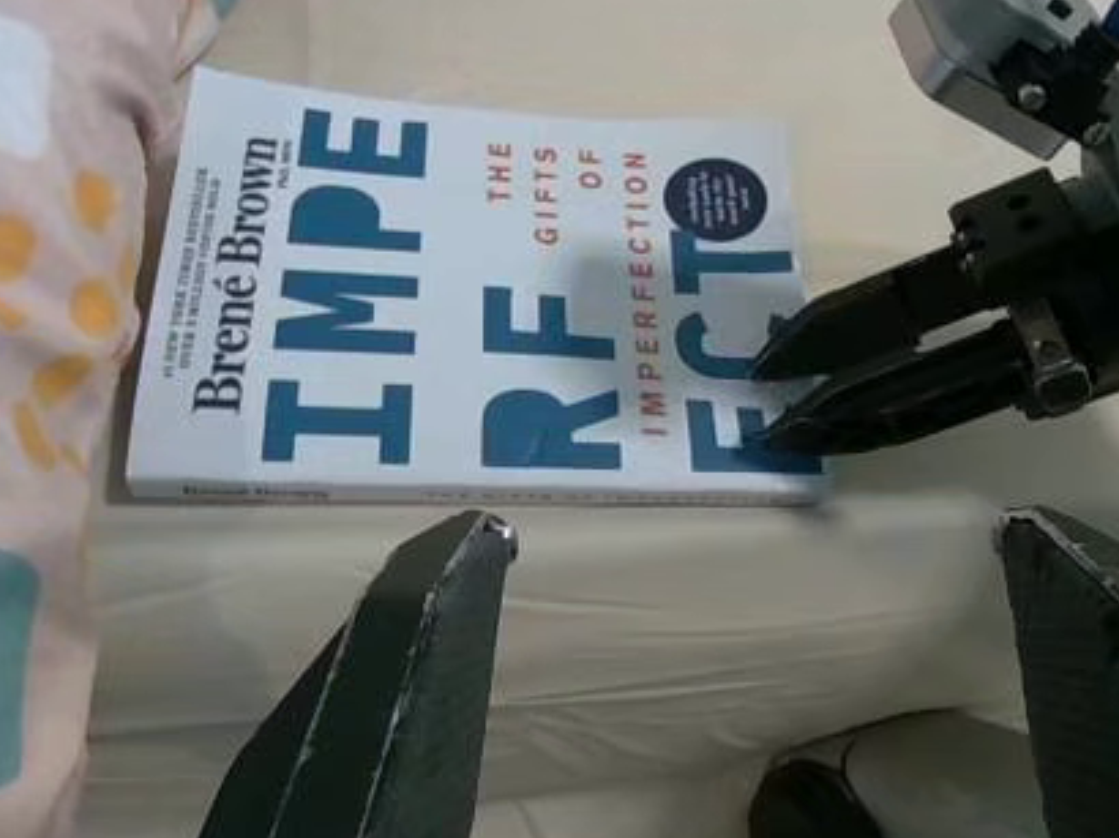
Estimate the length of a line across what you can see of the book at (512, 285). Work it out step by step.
Actual size ~ 18.9 cm
Endpoints: (155, 283), (802, 288)
Size in the image = sqrt((802 - 155)**2 + (288 - 283)**2) = 647 px
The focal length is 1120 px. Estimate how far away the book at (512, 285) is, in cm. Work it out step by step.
Depth = focal length * actual size / size in the image = 1120 * 18.9 / 647 = 32.7 cm
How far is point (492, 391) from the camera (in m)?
0.32
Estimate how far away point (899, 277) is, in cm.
32.4
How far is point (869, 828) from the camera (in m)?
0.40
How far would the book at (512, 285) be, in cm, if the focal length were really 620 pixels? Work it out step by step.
Depth = focal length * actual size / size in the image = 620 * 18.9 / 647 = 18.1 cm
